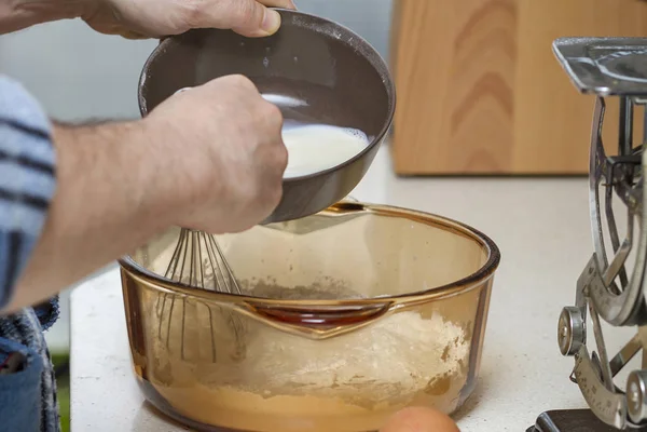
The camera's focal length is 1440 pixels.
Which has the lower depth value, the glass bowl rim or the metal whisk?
glass bowl rim

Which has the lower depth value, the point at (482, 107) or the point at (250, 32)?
point at (250, 32)

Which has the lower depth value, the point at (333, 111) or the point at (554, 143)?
point at (333, 111)

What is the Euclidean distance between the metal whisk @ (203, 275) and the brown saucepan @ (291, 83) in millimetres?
146

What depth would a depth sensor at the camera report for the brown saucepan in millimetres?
954

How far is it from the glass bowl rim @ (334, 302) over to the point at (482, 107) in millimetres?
597

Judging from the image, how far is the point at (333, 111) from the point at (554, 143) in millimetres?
530

